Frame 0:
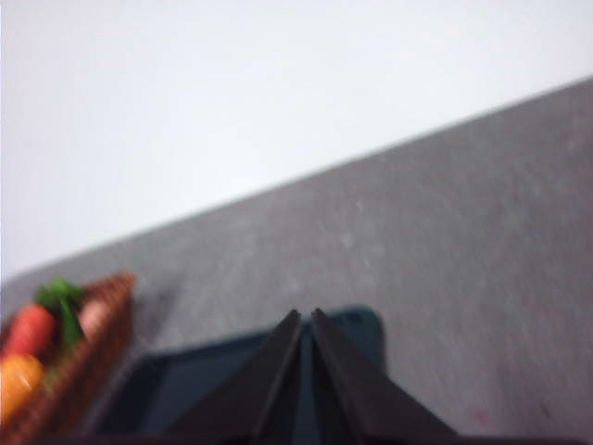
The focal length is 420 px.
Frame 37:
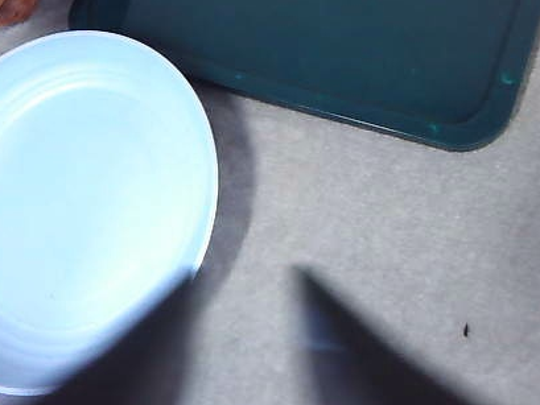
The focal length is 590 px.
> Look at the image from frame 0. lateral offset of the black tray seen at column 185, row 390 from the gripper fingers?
Left: 10.6 centimetres
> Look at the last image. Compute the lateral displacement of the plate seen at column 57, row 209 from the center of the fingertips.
Left: 10.9 centimetres
